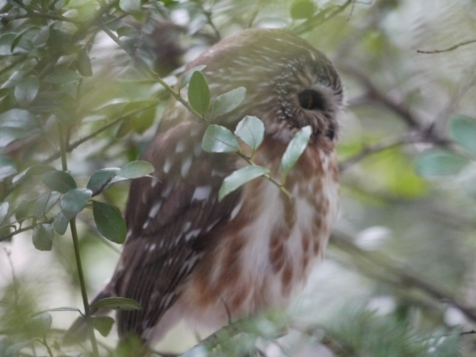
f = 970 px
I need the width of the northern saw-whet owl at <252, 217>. About 10.6 cm
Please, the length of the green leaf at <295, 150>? About 2.2 cm
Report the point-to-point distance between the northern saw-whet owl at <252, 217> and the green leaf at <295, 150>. About 14.0 cm
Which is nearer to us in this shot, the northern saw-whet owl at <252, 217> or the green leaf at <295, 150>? The green leaf
